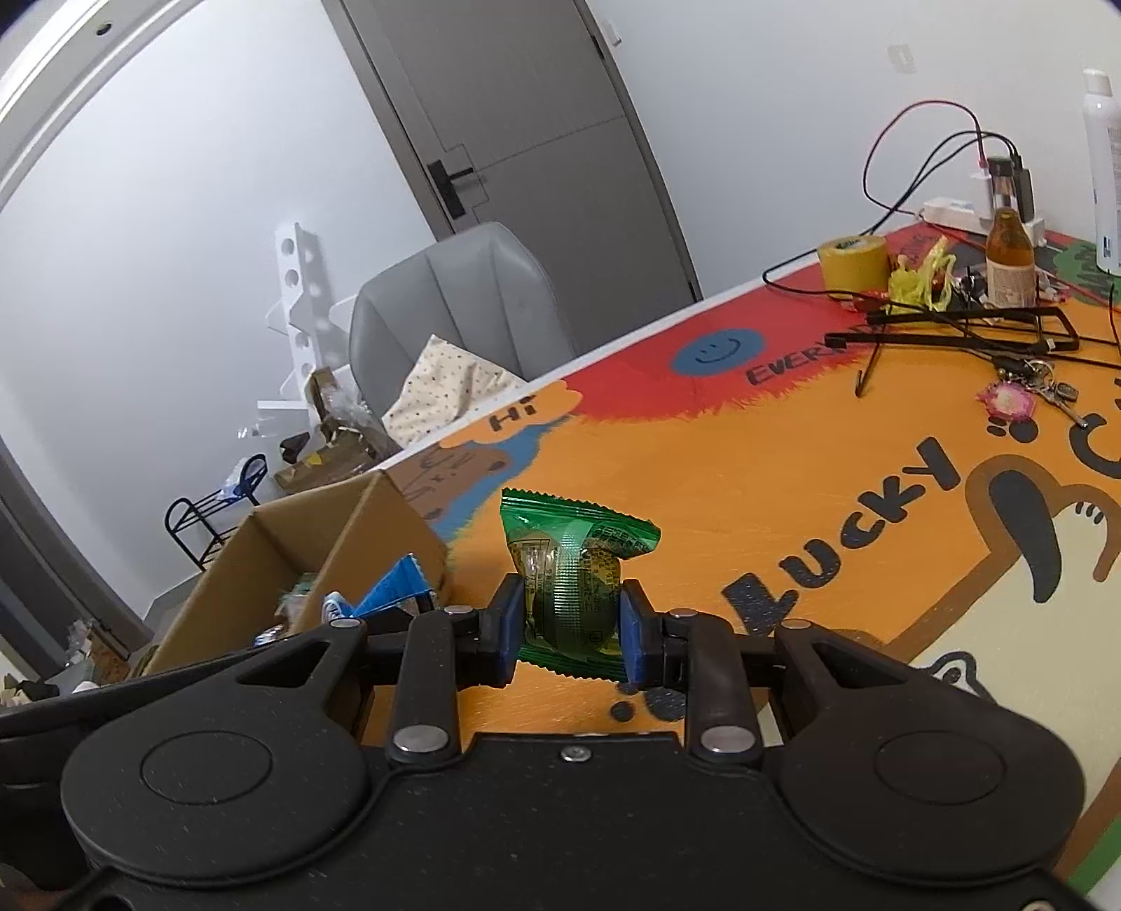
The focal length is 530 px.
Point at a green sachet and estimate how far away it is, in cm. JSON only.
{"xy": [566, 545], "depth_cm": 13.8}
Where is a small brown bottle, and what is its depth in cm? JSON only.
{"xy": [1002, 248], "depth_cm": 32.1}
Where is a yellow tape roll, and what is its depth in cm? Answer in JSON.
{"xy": [854, 263], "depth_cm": 45.6}
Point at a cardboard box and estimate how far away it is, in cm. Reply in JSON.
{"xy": [363, 517], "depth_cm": 29.0}
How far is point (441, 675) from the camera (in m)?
0.073
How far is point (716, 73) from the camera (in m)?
1.080
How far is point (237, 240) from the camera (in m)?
1.577
